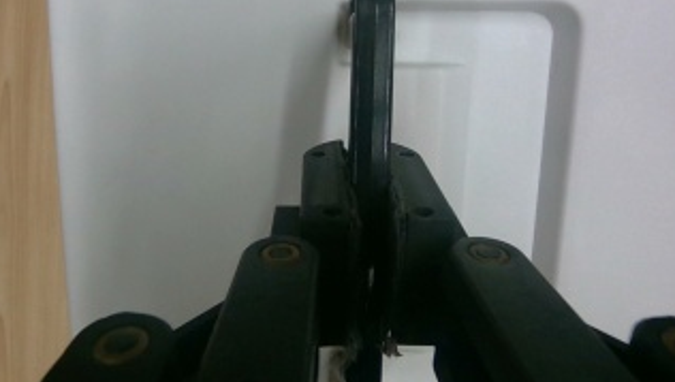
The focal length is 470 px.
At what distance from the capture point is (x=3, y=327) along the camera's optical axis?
0.345m

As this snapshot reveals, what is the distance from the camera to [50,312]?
13.46 inches

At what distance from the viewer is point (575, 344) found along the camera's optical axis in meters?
0.058

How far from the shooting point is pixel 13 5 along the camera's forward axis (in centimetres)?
31.4

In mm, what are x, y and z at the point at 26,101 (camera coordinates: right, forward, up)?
(-227, 322, 65)

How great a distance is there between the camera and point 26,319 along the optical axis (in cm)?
34.3

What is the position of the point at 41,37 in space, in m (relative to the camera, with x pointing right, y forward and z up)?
(-0.213, 0.316, 0.111)

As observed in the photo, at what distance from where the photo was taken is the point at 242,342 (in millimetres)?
57

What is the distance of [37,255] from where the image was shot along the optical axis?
1.104 ft

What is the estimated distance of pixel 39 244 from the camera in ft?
1.100

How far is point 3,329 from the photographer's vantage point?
0.345 meters
